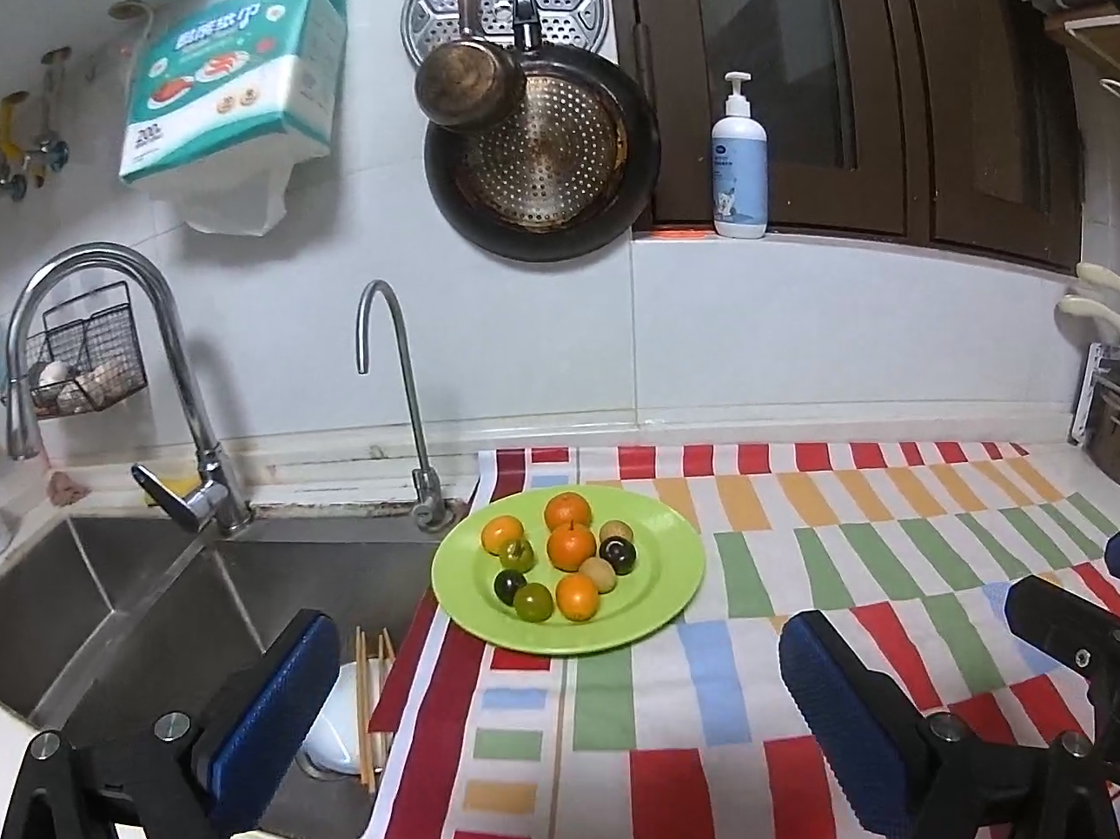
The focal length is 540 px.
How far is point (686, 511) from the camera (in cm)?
50.7
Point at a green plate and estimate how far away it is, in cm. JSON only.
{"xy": [664, 579], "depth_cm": 40.5}
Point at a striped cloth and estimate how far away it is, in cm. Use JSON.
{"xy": [650, 830], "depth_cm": 23.0}
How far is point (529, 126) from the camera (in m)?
0.421
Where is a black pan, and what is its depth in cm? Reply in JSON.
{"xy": [563, 175], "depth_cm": 44.3}
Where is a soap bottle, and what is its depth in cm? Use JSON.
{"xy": [737, 136], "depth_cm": 45.4}
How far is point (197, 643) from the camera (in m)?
0.393
